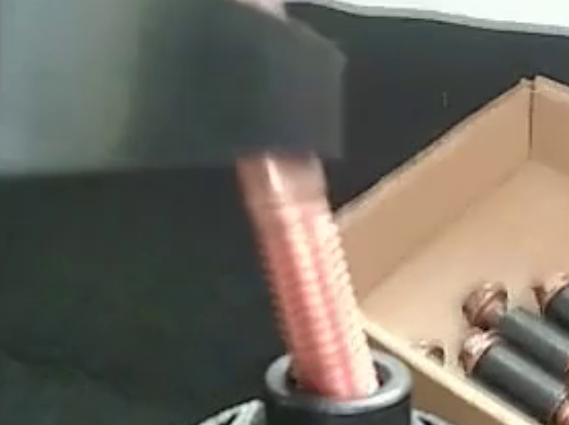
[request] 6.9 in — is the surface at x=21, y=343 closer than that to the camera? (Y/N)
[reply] N
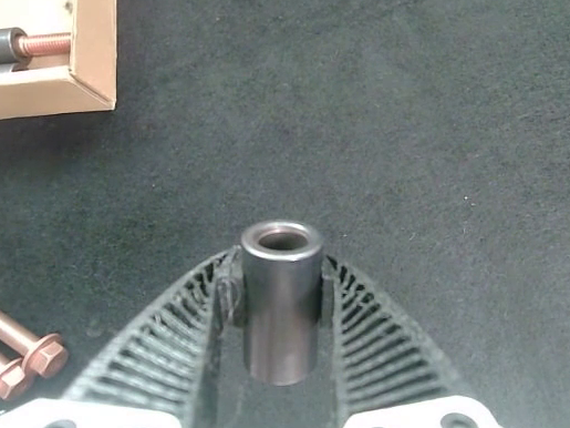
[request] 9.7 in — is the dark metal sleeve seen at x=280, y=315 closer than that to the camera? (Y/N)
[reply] Y
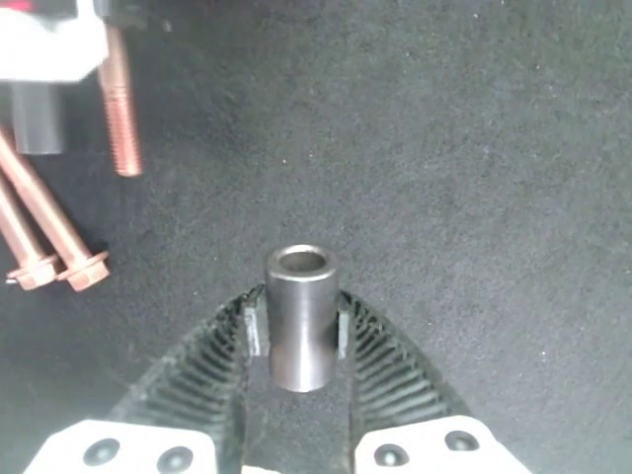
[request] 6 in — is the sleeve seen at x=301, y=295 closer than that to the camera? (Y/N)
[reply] Y
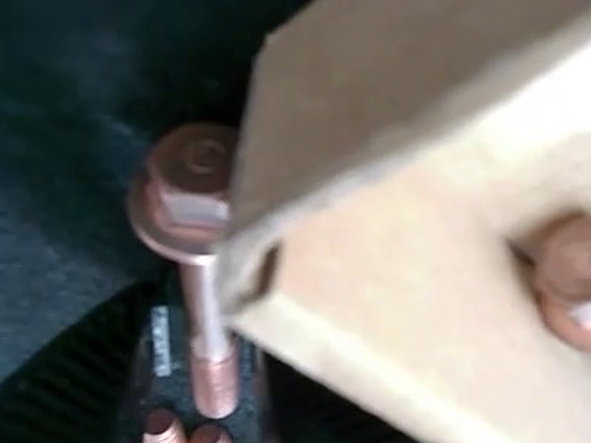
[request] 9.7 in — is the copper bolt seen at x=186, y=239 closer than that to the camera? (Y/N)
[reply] Y
